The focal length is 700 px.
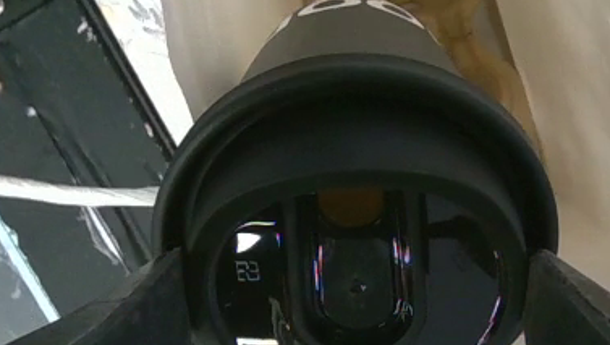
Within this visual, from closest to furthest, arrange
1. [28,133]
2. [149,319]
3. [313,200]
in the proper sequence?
1. [149,319]
2. [313,200]
3. [28,133]

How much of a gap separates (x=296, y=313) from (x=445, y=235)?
0.113 feet

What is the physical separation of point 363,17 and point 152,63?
30.1 cm

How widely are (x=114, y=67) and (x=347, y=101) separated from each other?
36.4 cm

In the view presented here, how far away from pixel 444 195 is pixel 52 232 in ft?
1.341

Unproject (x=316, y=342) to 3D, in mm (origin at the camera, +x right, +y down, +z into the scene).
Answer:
(3, 35, 146)

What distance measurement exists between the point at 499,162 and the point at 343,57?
3.8 centimetres

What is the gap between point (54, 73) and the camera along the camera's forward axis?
47.6 centimetres

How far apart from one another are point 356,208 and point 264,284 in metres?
0.025

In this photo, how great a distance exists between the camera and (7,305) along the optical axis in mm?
495

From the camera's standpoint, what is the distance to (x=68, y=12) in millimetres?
471

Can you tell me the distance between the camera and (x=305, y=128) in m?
0.135

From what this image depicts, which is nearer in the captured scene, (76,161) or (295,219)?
(295,219)

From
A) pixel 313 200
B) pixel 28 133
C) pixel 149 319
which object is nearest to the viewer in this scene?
pixel 149 319

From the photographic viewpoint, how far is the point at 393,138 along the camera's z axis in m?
0.130

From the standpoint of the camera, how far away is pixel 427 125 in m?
0.135

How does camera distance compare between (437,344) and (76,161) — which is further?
(76,161)

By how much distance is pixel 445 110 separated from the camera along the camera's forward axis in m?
0.138

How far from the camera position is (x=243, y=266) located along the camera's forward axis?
143mm

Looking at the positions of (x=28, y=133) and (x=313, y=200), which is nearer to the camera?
(x=313, y=200)

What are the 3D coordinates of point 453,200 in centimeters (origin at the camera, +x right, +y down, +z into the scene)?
(2.8, 0.5, 12.8)

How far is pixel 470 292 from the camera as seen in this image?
142 millimetres

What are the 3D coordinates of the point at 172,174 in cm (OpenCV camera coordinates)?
(-2.7, 0.0, 14.4)
